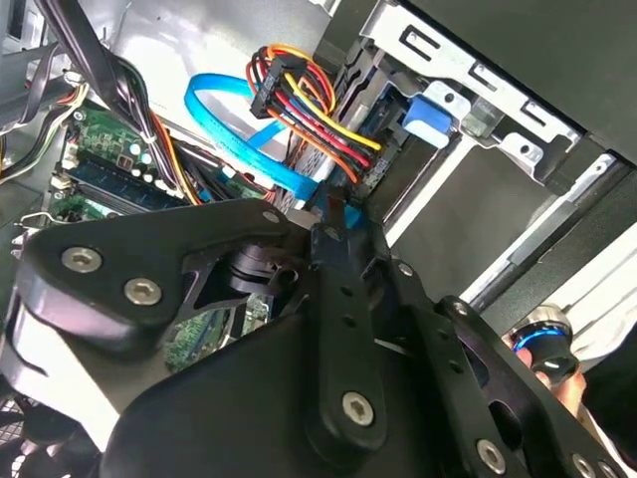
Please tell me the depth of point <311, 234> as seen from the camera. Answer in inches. It's 4.5 inches away.
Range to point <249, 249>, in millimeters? The camera is 103 millimeters from point <249, 249>.
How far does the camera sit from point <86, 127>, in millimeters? Depth: 285 millimeters.
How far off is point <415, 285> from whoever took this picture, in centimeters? I'd say 11.9 centimeters.
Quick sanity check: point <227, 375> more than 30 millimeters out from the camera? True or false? true
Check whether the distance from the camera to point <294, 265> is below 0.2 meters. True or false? true
